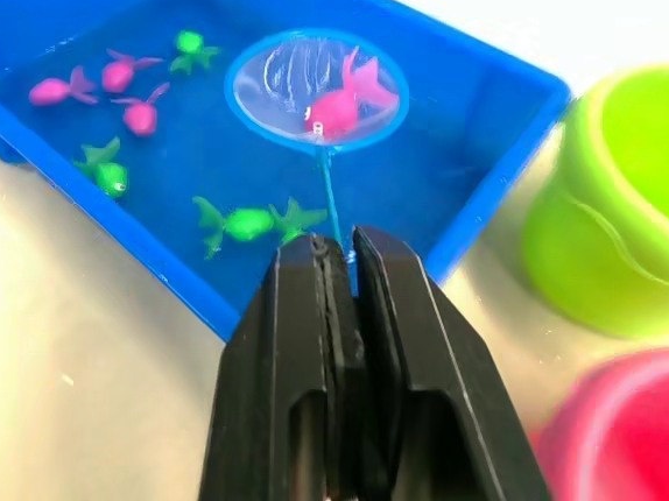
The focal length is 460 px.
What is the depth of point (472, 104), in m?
0.243
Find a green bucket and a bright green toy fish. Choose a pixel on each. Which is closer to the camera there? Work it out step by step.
Green bucket: at (607, 223), depth: about 16.9 cm
Bright green toy fish: at (244, 225), depth: about 22.4 cm
Depths: 16.9 < 22.4
Closer: green bucket
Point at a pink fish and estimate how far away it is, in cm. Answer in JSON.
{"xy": [50, 91], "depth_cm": 26.4}
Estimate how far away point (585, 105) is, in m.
0.187
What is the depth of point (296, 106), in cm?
19.6
